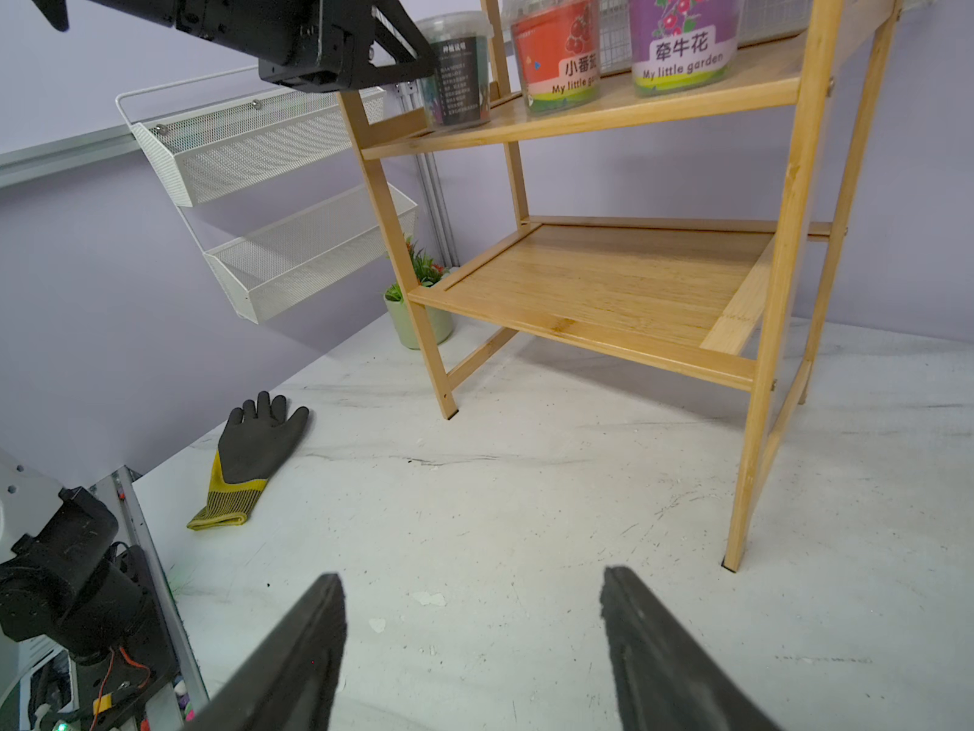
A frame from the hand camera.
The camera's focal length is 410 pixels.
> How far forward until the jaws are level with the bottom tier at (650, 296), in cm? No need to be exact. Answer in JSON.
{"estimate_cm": 27}
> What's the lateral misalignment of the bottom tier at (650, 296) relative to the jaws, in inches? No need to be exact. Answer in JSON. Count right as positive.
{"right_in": 6}
